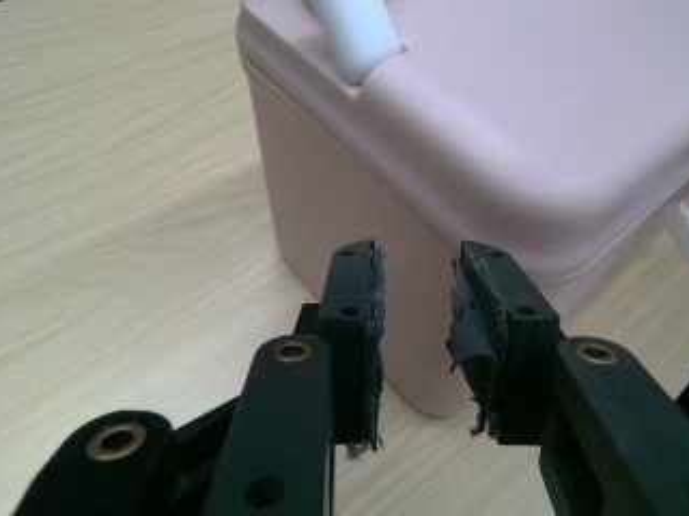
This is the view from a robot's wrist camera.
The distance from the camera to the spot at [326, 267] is 22.6 cm.
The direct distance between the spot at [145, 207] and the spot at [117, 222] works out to 1.9 cm.
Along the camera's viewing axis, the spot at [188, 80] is 38.5 cm out.
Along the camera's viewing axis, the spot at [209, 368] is 23.6 cm out.
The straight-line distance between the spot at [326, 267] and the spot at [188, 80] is 24.7 cm.
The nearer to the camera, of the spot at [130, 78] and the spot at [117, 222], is the spot at [117, 222].
